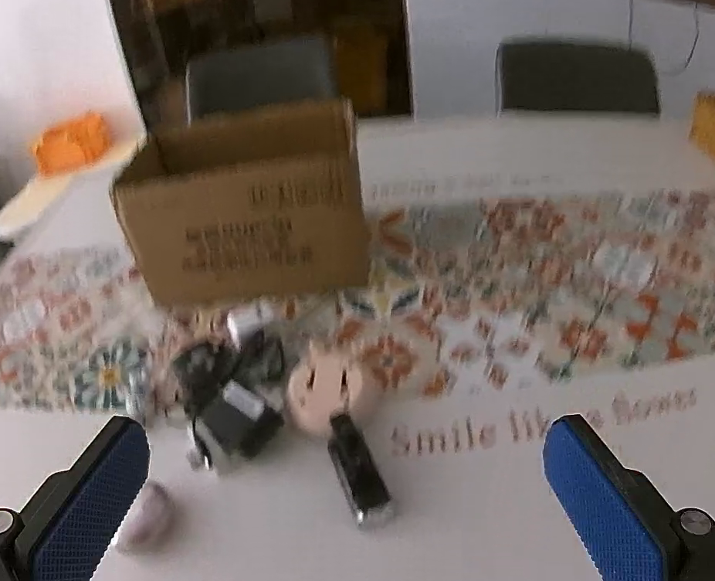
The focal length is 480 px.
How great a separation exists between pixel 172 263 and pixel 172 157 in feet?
0.502

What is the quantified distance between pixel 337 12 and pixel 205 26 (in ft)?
1.301

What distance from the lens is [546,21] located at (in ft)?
3.464

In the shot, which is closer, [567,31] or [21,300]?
[21,300]

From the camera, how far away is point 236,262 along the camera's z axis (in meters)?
0.447

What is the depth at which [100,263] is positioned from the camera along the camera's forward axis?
0.580 meters

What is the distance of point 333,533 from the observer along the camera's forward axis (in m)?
0.299

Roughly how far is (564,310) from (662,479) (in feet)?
0.636

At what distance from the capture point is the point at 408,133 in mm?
774

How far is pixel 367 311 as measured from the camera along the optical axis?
46.1 cm

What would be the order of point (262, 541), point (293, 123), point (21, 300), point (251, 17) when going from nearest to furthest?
point (262, 541)
point (293, 123)
point (21, 300)
point (251, 17)

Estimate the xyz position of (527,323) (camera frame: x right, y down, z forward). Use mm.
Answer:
(159, 31, 426)

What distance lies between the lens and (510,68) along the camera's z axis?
786 mm

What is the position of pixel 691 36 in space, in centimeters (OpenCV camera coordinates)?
(101.3, -75.7, 101.8)

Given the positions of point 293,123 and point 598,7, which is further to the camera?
point 598,7

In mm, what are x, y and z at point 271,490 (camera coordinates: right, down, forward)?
(-63, 148, 328)

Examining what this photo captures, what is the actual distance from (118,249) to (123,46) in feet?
3.135

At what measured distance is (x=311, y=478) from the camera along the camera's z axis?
33.4cm

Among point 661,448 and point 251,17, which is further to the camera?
point 251,17

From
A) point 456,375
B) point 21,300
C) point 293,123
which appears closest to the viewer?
point 456,375

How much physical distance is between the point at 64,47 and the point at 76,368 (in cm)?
166.0

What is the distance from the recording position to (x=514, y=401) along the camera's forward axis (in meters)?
0.365

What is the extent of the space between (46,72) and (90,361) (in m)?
1.711
